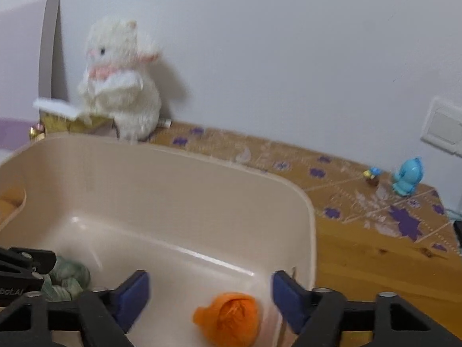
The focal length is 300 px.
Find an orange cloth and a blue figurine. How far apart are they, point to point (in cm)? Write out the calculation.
Orange cloth: pixel (229, 322), depth ≈ 24.0 cm
Blue figurine: pixel (409, 175), depth ≈ 42.8 cm
Gap across the image ≈ 35.7 cm
Depth gap = 42.8 - 24.0 = 18.8 cm
Total distance = √(gap across the image² + depth gap²) = √(35.7² + 18.8²) = 40.3 cm
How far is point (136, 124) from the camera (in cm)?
49.5
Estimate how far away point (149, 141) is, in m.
0.53
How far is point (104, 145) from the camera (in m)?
0.28
